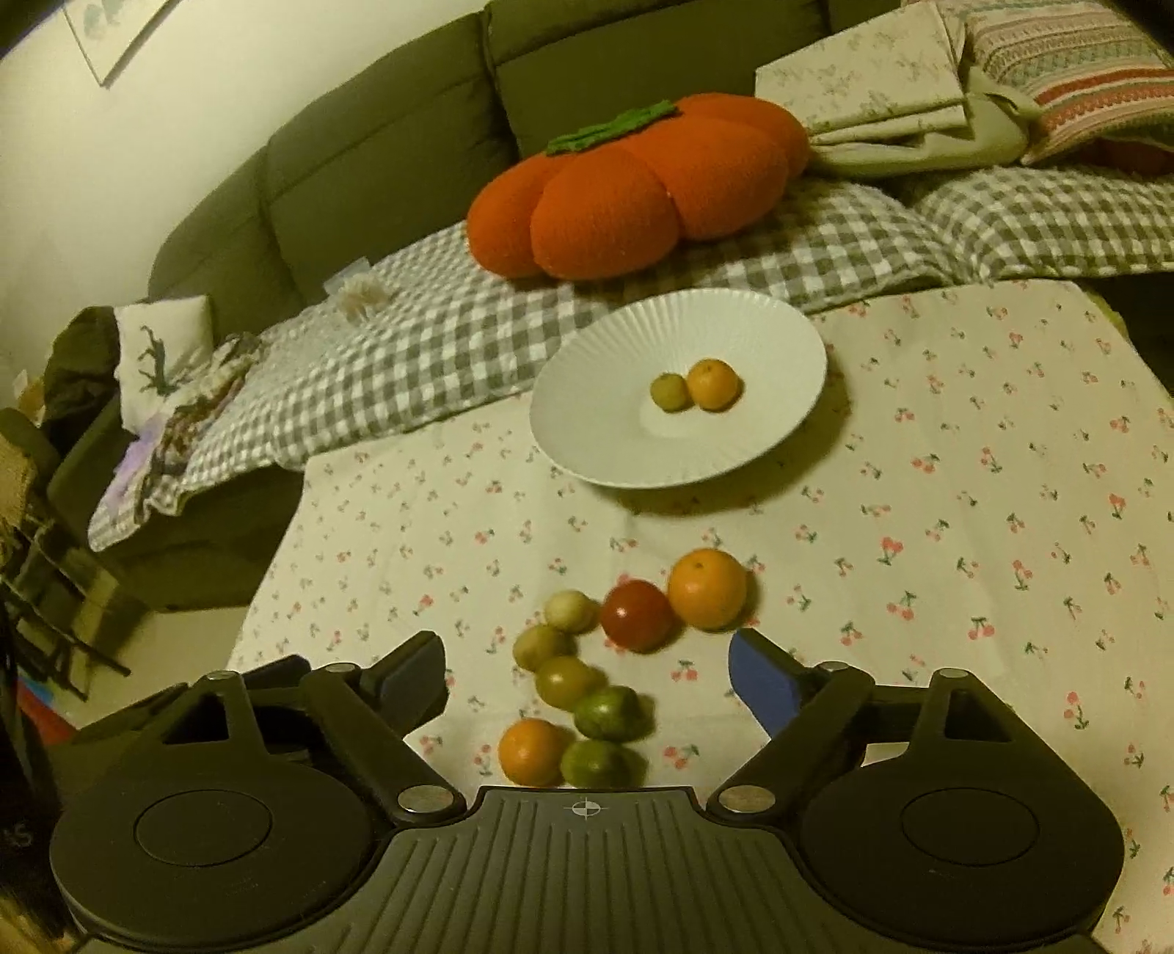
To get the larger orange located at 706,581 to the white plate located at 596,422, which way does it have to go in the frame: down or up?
up
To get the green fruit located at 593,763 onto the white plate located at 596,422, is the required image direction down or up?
up
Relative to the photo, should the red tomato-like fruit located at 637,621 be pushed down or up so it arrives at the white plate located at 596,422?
up
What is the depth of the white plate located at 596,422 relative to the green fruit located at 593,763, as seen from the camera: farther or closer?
farther
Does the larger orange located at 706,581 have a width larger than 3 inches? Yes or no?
No
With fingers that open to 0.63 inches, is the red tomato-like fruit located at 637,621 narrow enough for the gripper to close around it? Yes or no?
No
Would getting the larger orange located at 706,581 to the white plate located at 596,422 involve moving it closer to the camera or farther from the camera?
farther
